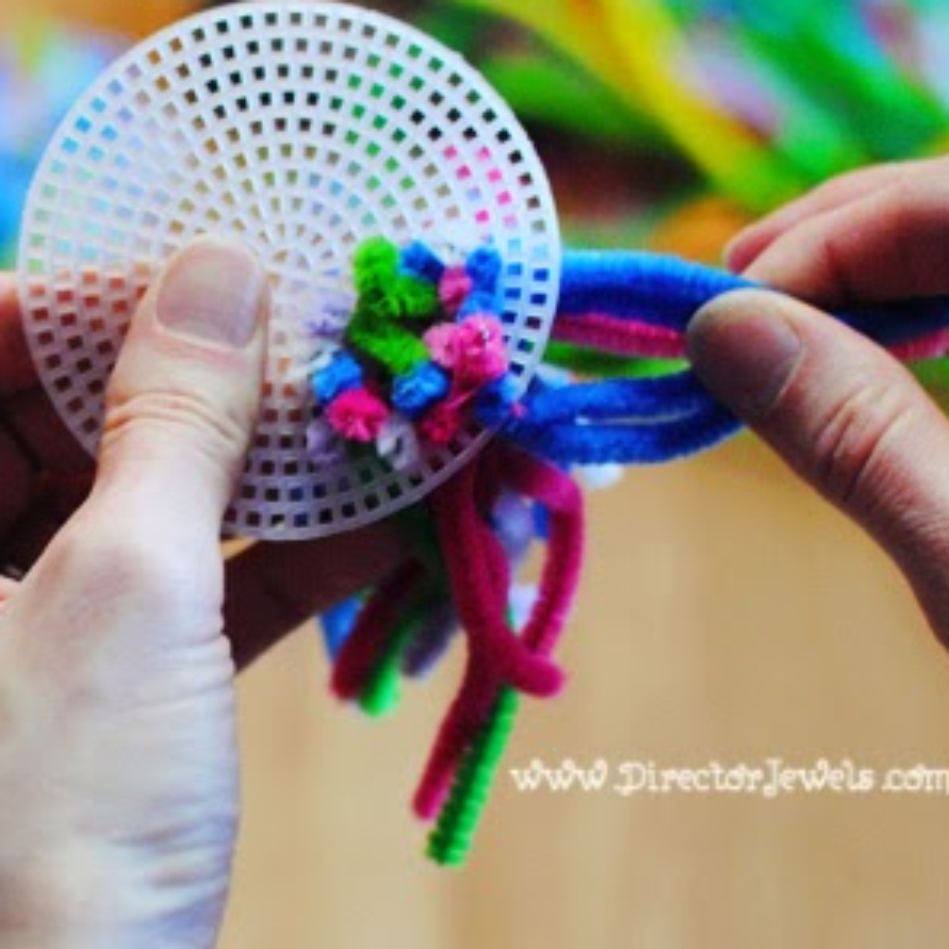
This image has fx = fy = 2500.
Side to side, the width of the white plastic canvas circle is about 8 cm.
